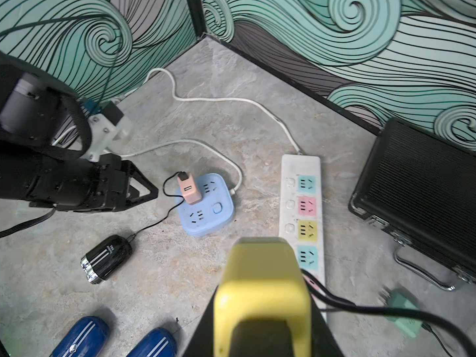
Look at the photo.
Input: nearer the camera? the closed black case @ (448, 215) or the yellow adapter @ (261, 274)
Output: It's the yellow adapter.
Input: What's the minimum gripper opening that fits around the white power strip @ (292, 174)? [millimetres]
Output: Roughly 80 millimetres.
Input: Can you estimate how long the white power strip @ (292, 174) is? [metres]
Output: About 0.202 metres.
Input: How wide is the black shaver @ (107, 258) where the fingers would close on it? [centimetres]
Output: Roughly 4.9 centimetres.
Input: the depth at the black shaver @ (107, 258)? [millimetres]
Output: The camera is 367 millimetres from the black shaver @ (107, 258).
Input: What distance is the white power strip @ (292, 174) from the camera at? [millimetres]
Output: The depth is 439 millimetres.
